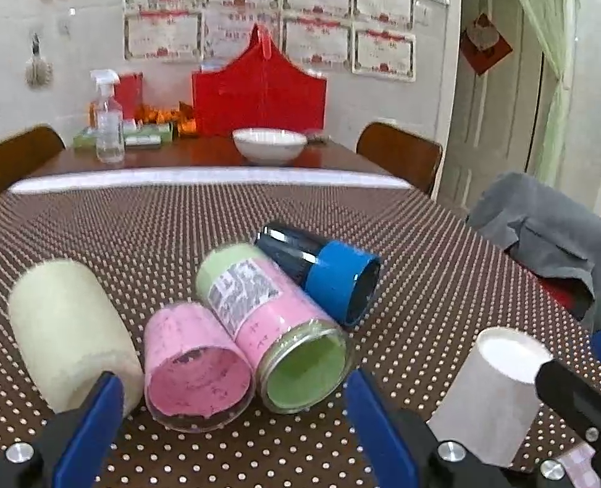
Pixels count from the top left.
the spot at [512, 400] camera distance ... 16.5 cm
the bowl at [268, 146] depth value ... 79.8 cm
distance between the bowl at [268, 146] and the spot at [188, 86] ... 62.8 cm
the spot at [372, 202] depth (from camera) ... 67.3 cm
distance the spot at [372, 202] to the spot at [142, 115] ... 86.3 cm
